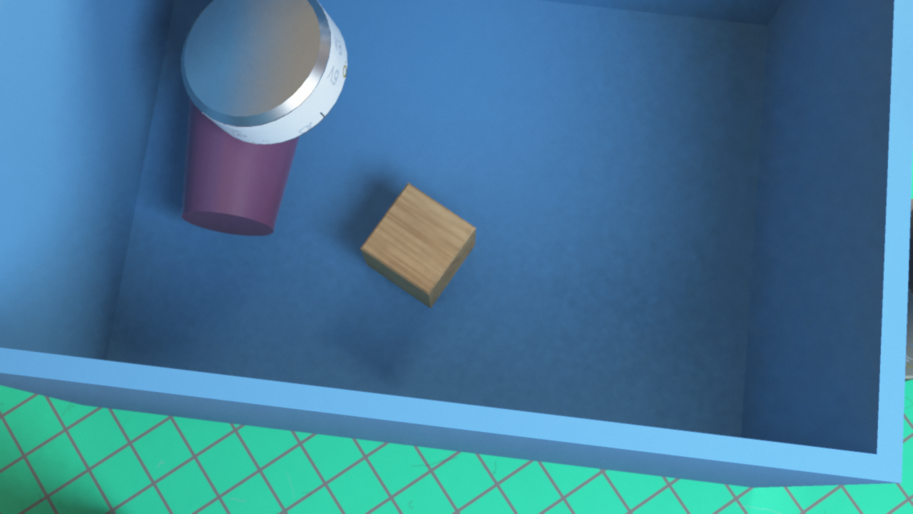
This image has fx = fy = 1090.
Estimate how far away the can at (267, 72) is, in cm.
57.8
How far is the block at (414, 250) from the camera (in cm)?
63.5
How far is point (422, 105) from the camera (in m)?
0.688
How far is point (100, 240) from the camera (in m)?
0.621
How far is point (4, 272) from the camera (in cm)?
50.3
